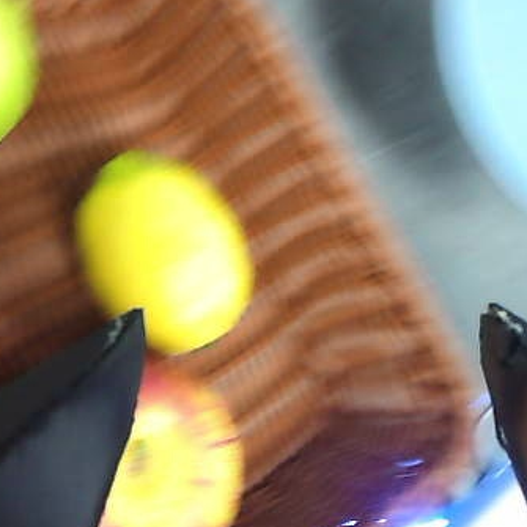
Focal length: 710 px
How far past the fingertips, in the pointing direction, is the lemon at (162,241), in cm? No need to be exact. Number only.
12
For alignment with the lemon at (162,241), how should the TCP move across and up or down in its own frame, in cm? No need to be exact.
6 to the left; 4 down
